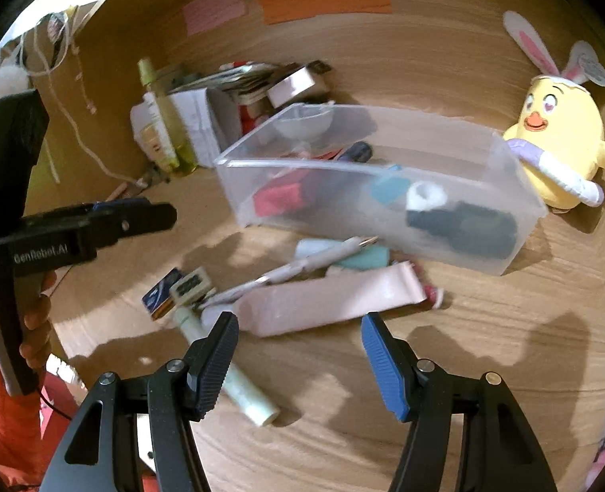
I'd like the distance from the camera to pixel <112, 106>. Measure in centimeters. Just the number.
30.9
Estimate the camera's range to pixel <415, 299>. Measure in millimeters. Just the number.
139
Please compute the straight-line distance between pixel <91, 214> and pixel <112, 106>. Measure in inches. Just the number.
16.4
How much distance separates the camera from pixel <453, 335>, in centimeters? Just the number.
13.6
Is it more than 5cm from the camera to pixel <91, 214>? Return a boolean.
true
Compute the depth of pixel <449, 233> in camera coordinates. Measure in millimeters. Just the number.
155
